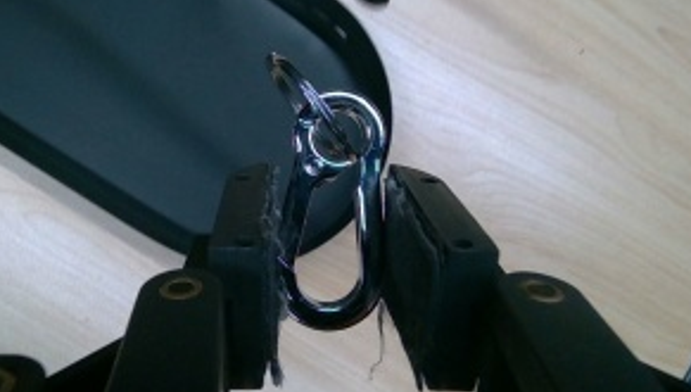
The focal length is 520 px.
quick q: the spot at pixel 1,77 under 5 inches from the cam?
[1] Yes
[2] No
2
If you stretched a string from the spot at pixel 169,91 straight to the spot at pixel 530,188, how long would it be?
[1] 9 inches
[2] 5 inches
1
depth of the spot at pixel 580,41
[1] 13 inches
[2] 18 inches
1
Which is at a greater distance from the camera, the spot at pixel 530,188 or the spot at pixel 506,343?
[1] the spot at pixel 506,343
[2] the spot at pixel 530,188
2
